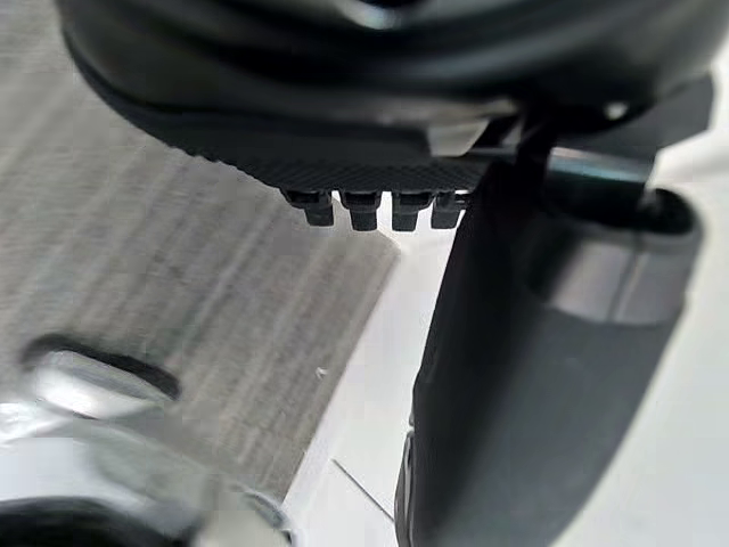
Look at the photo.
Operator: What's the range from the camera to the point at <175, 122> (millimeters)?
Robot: 54 millimeters.
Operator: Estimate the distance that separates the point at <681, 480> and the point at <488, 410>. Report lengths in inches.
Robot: 10.3 inches.
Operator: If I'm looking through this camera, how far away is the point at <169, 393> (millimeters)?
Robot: 532 millimeters.
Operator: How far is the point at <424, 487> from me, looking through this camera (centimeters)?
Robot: 6.7 centimeters.
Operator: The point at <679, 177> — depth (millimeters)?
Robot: 324 millimeters.
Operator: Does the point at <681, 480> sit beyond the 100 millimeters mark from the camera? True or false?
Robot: True.
